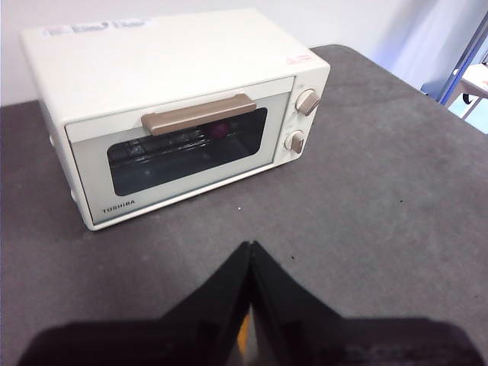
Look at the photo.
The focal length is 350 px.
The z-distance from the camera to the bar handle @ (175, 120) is 38 centimetres.
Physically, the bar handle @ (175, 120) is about 13 centimetres in length.
